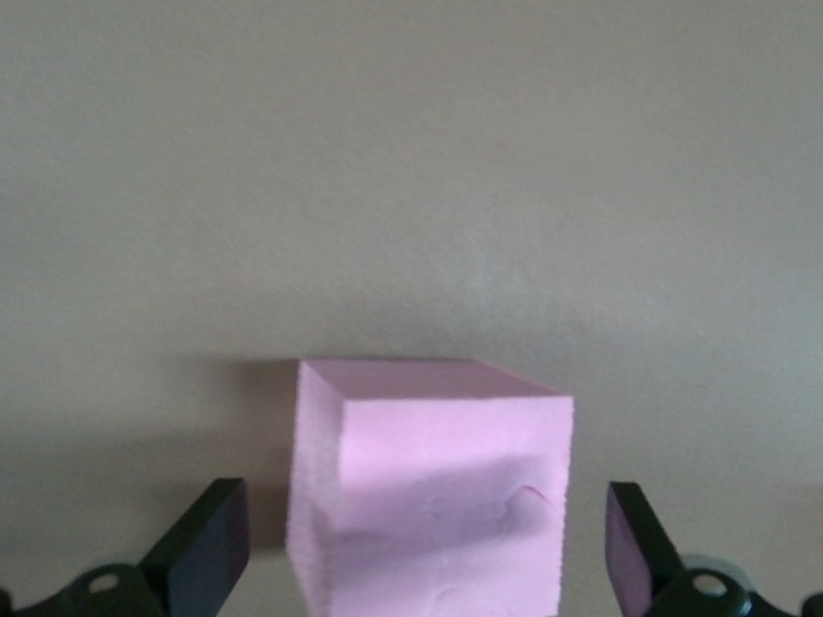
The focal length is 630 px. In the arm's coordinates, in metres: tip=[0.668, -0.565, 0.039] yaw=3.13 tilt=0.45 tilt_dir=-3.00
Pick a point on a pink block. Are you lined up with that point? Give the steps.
Pink block: pixel (430, 464)
Where the gripper would land: (426, 518)
Gap right in the picture ≈ -0.004 m
Gap up in the picture ≈ 0.019 m
Picture right, in the arm's axes = (cos(yaw), sin(yaw)) = (cos(3.13), sin(3.13)) = (-1.000, 0.012)
Picture up, in the arm's axes = (-sin(yaw), cos(yaw)) = (-0.012, -1.000)
Move = gap right · picture right + gap up · picture up = -0.004 · (-1.000, 0.012) + 0.019 · (-0.012, -1.000) = (0.004, -0.019) m
New position = tip + move = (0.668, -0.565) + (0.004, -0.019) = (0.672, -0.584) m
Distance to move = √(0.004² + (-0.019)²) = 0.019 m
Lined up (within 0.02 m)? 0.019 < 0.02, so yes
